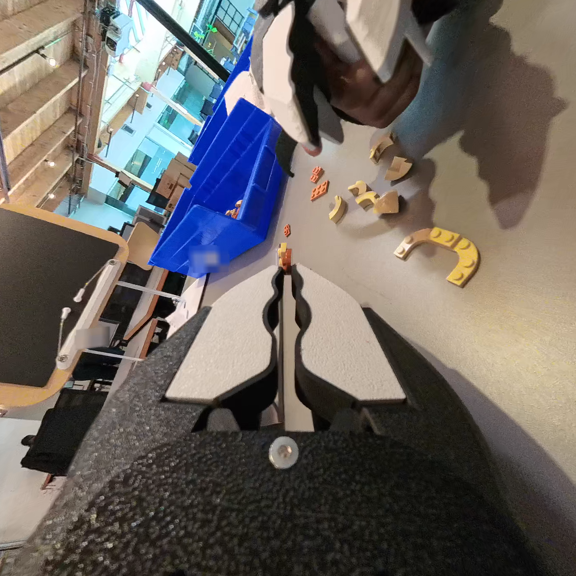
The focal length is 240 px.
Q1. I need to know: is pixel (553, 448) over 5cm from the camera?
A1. yes

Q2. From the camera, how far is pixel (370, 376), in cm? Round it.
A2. 7cm

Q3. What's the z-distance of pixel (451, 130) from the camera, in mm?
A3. 167mm

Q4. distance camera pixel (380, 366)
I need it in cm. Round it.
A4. 7cm

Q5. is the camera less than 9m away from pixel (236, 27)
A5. yes

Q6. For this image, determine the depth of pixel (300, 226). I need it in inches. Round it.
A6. 11in

